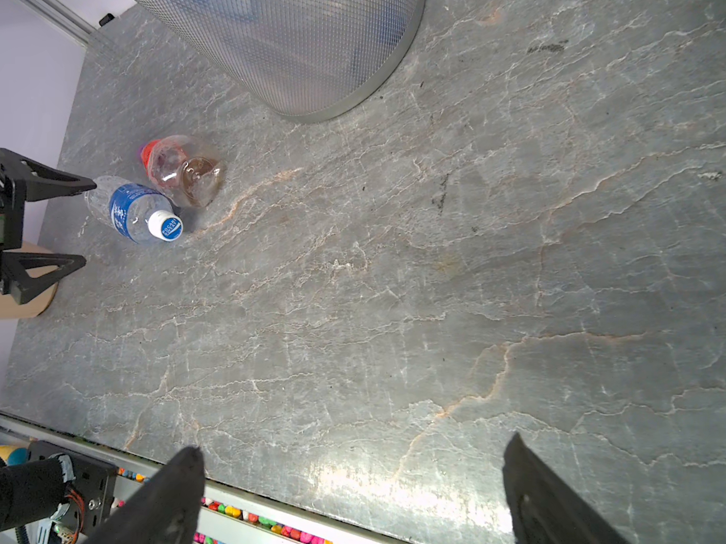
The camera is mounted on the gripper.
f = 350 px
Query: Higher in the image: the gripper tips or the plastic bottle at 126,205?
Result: the plastic bottle at 126,205
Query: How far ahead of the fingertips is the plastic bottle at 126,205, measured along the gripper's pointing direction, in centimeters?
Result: about 33.8 cm
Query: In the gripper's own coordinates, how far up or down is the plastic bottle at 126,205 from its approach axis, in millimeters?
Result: 39 mm down
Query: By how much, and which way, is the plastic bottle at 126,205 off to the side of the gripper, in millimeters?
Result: 262 mm left
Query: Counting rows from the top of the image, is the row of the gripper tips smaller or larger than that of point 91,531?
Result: smaller
